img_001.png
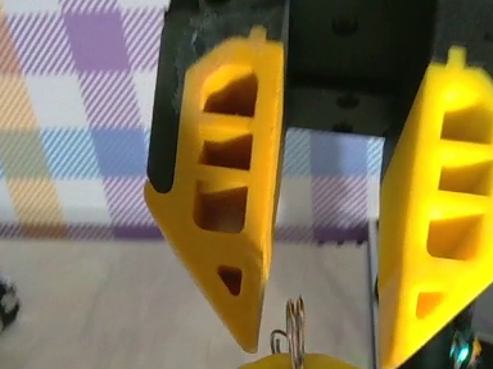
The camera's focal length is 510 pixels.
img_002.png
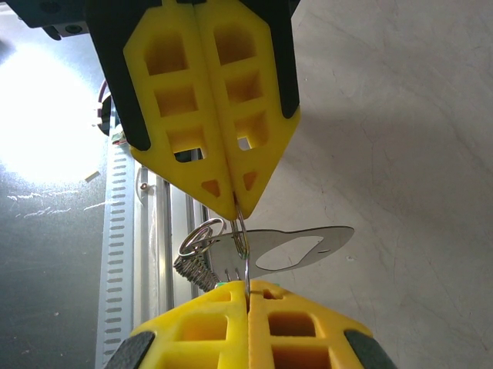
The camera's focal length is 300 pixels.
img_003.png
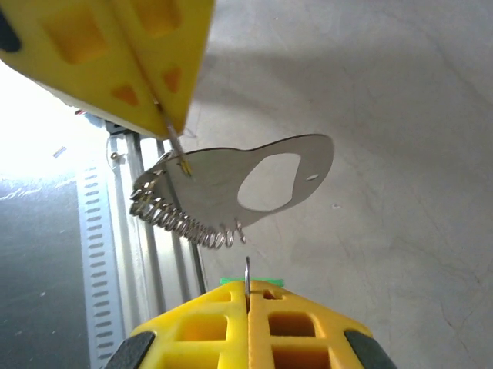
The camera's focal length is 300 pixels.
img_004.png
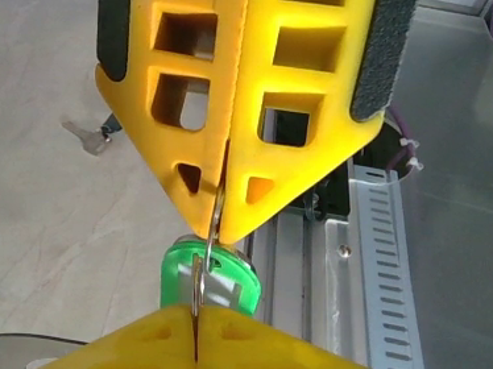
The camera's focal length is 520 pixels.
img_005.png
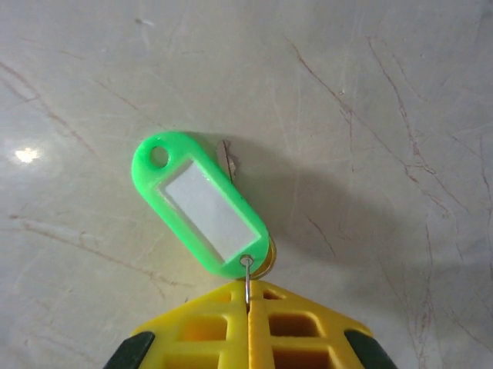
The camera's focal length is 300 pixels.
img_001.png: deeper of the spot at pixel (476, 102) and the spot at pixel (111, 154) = spot at pixel (111, 154)
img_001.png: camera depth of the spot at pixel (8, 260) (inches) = 31.5
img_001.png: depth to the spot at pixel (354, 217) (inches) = 31.9
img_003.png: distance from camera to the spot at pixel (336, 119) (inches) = 14.6
